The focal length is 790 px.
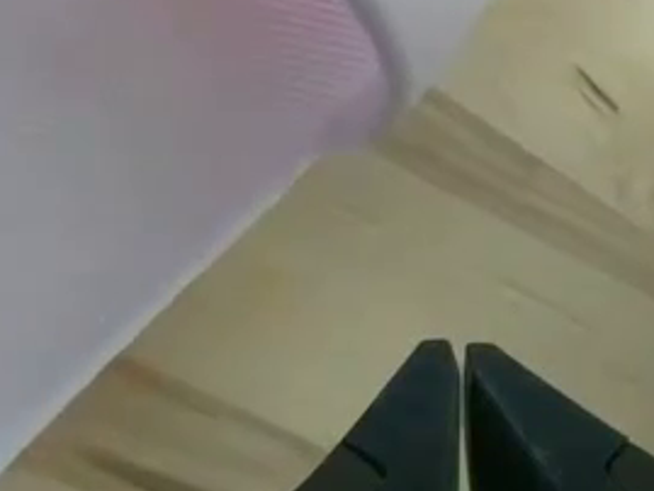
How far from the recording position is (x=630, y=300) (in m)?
0.174

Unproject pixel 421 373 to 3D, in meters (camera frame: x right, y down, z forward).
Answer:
(0.011, 0.015, 0.092)

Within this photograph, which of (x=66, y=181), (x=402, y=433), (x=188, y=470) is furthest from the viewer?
(x=188, y=470)

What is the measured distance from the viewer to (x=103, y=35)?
4.26 inches

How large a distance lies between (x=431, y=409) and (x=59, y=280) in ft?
0.196

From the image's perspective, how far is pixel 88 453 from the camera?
0.151 meters

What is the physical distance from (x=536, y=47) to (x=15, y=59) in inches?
3.91

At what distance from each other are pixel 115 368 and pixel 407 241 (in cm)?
6.0

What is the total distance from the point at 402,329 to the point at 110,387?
0.057 m

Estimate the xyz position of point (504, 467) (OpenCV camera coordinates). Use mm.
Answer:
(19, 23, 82)

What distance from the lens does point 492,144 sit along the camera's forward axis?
160 millimetres

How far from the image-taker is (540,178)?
0.537ft

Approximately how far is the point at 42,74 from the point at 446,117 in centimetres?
7.8

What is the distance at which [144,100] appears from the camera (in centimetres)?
11.1

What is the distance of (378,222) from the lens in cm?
15.7

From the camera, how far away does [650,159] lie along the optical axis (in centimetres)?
16.9

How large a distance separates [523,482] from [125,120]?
7.1cm

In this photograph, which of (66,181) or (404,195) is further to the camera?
(404,195)

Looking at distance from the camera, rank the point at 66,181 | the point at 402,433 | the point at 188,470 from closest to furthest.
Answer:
1. the point at 402,433
2. the point at 66,181
3. the point at 188,470

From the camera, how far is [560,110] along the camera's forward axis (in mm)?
162

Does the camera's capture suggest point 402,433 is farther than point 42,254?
No

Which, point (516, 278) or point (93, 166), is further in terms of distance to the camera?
point (516, 278)

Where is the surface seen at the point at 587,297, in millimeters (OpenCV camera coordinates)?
(58, 12, 172)
